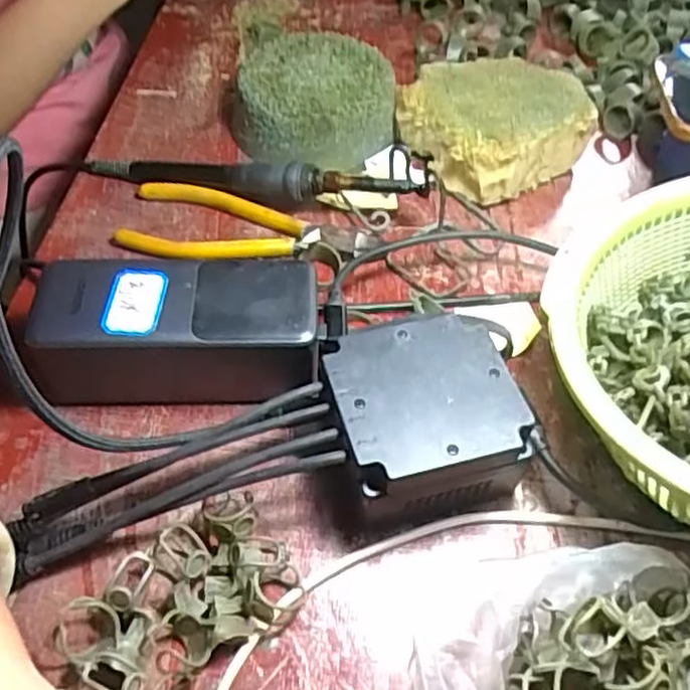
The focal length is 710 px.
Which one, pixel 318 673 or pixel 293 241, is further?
pixel 293 241

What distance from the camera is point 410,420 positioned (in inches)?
11.58

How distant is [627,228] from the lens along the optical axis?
1.141ft

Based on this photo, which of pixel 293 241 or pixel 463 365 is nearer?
pixel 463 365

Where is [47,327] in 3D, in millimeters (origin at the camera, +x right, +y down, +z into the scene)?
(-131, -8, 314)

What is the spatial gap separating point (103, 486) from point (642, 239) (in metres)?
0.282

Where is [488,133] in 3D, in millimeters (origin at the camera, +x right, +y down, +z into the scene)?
(87, -129, 434)

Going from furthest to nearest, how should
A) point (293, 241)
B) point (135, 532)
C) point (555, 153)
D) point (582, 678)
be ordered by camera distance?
point (555, 153)
point (293, 241)
point (135, 532)
point (582, 678)

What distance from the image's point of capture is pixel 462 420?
29.6 cm

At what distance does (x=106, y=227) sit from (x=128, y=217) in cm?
1.7

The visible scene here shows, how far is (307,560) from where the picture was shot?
30.5cm

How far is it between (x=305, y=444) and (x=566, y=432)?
0.464ft

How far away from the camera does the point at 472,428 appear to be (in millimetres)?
292

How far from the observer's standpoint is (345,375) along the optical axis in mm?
305

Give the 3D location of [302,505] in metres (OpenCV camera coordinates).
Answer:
(-0.019, 0.072, 0.320)

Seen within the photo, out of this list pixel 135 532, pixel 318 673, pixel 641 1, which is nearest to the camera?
pixel 318 673

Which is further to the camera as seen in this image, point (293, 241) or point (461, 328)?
point (293, 241)

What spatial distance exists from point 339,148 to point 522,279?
0.142 m

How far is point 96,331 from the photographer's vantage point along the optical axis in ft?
1.025

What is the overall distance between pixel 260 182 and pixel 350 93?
8.6 centimetres

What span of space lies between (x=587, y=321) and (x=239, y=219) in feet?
0.700

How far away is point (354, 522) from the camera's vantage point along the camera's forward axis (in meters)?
0.311

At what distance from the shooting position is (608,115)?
50.7 centimetres
